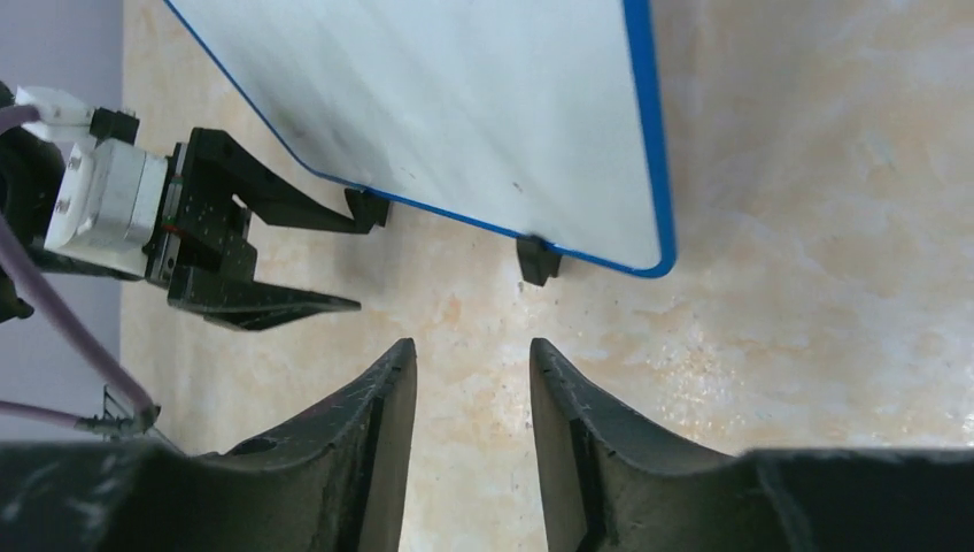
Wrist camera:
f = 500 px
would 200 millimeters of forward travel leave the gripper short of the whiteboard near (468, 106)
True or false?

false

